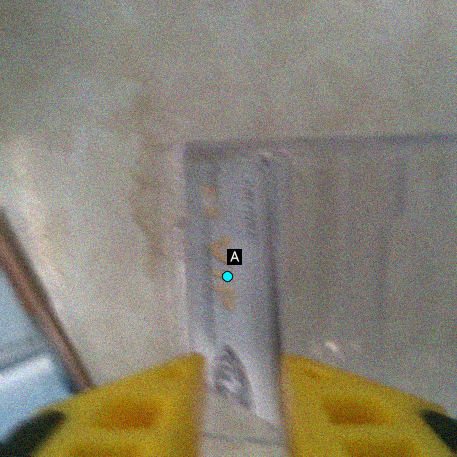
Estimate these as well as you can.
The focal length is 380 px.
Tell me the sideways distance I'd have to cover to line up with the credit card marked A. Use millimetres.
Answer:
left: 5
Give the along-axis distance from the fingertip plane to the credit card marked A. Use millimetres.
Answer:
45
